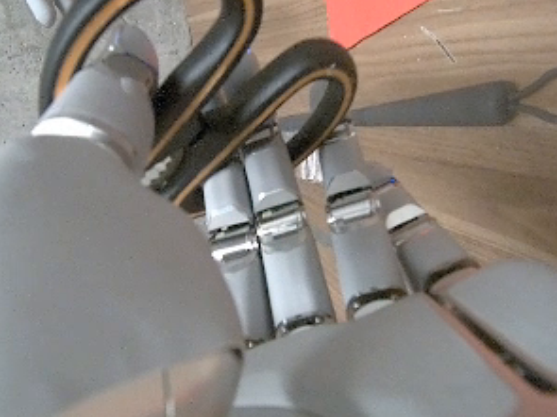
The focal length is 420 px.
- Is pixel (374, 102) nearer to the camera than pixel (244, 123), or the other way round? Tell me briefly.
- Pixel (244, 123) is closer.
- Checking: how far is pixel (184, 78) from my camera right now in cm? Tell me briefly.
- Looks like 10 cm.
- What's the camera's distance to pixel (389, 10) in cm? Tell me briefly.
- Approximately 33 cm.
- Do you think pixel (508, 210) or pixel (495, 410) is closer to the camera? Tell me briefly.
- Pixel (495, 410), by the look of it.
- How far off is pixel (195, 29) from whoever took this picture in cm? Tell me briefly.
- The depth is 75 cm.
